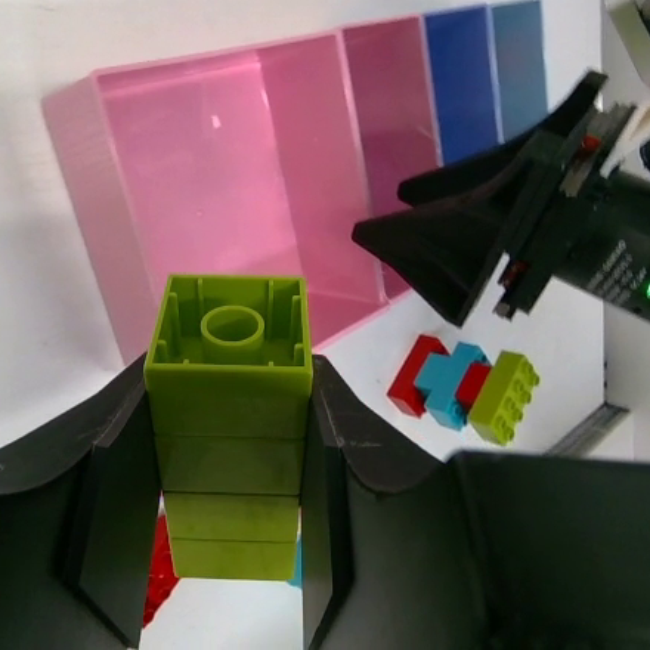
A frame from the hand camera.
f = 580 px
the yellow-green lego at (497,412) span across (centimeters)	3.5
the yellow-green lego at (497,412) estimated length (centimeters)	6.8
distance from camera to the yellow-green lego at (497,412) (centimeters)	41.4
